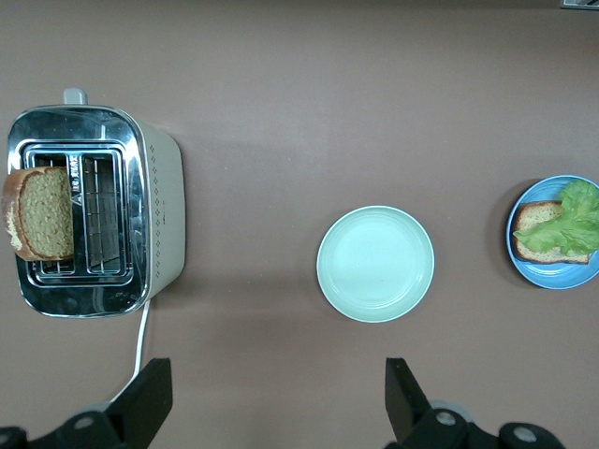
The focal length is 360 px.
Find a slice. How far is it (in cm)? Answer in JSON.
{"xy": [42, 210], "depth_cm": 39.6}
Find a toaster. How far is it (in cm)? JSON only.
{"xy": [160, 214], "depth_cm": 46.4}
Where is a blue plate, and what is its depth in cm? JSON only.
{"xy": [552, 277], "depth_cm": 63.4}
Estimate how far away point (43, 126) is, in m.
0.403
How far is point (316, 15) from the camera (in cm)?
58.4
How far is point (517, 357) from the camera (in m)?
0.659
